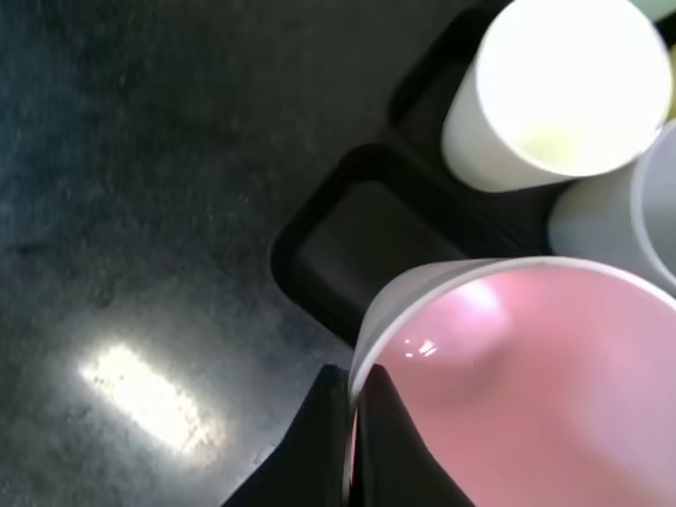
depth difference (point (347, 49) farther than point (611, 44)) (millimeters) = 72
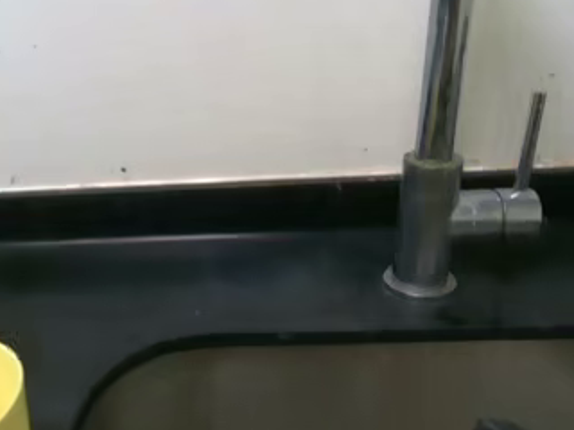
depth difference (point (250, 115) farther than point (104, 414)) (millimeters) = 168
